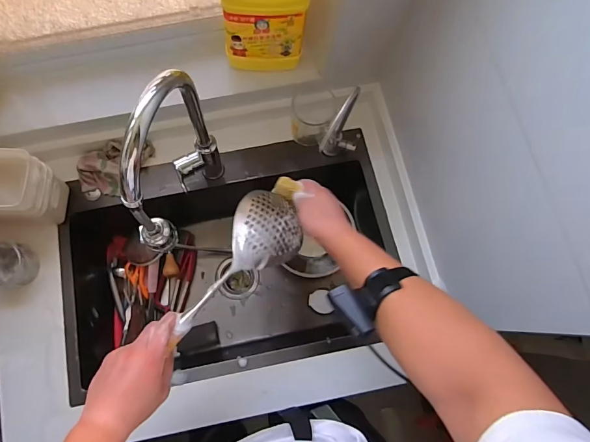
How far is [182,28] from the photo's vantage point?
0.723 m

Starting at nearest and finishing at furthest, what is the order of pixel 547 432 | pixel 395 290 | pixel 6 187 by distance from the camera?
pixel 547 432 < pixel 395 290 < pixel 6 187

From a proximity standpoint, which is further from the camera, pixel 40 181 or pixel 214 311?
pixel 214 311

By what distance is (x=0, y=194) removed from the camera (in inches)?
28.72

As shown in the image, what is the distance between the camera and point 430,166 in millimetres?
798

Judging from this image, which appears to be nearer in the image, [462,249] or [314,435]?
[314,435]

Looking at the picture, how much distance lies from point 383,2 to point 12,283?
0.864 m

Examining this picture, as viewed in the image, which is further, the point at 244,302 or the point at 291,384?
the point at 244,302

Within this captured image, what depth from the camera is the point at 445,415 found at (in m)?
0.402

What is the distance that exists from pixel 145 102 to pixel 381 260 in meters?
0.351

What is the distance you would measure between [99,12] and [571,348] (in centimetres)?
116.6

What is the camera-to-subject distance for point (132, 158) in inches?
15.60

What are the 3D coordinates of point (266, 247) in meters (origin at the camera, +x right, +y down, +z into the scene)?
(-0.047, 0.041, 0.576)

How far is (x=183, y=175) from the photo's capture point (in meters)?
0.691

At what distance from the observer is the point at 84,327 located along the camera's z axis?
752 millimetres

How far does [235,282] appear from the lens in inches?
38.96

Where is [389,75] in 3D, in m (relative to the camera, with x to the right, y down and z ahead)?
(0.192, -0.300, 0.784)

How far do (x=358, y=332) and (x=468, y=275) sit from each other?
0.385 meters

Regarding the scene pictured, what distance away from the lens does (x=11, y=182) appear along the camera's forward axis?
73.7cm

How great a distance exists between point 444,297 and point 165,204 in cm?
67.2

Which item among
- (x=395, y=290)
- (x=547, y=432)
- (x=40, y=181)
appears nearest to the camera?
(x=547, y=432)

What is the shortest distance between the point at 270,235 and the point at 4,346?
578mm

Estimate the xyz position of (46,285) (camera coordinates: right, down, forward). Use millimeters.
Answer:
(-503, 131, 697)
